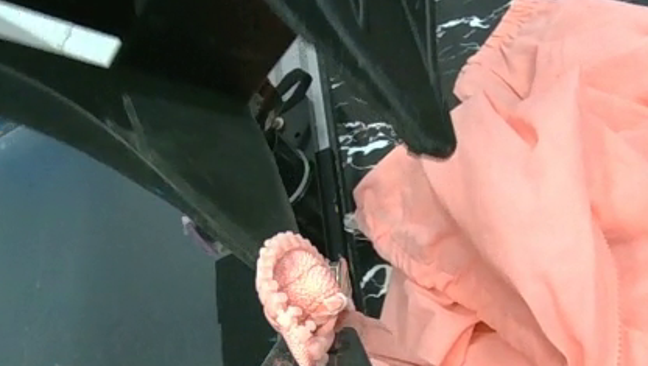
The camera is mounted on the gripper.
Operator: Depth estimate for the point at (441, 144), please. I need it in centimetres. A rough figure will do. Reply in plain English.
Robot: The distance from the camera to the point at (441, 144) is 16 centimetres.
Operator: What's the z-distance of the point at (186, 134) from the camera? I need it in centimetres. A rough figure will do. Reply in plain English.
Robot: The distance between the lens and the point at (186, 134) is 21 centimetres.
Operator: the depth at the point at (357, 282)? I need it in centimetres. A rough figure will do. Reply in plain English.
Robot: The camera sees the point at (357, 282) at a depth of 52 centimetres.
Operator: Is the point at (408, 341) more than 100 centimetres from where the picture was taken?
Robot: No
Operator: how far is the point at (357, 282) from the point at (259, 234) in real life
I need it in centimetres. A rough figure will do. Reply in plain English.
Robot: The 3D distance between the point at (259, 234) and the point at (357, 282) comes to 32 centimetres.
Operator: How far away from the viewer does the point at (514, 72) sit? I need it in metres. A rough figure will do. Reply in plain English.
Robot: From the viewpoint of this photo, the point at (514, 72) is 0.52 metres away.
